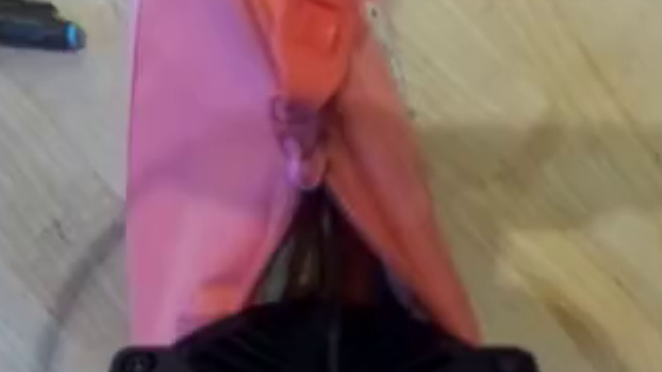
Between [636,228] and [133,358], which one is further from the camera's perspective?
[636,228]

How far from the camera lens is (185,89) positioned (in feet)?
0.66

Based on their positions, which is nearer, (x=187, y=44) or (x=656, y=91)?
(x=187, y=44)

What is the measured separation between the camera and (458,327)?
0.589 feet

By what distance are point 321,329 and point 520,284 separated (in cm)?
12.0

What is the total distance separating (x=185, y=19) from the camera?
202mm

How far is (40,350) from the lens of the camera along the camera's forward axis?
0.867 feet

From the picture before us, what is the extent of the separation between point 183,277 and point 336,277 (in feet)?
0.13

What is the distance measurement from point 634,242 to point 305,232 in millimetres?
142

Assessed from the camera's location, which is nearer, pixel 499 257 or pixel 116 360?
pixel 116 360

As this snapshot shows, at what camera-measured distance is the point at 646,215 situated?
0.27 m

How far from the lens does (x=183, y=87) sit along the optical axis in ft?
0.66

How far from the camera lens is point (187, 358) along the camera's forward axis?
0.16 metres

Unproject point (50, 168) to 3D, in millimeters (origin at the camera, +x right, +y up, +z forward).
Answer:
(-97, 6, 262)

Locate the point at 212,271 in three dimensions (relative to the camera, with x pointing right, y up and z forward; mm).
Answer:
(-30, -22, 187)

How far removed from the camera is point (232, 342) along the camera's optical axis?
0.17 metres

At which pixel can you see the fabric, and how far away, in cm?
[269, 199], 18.2 cm

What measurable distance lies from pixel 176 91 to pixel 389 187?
0.07 meters
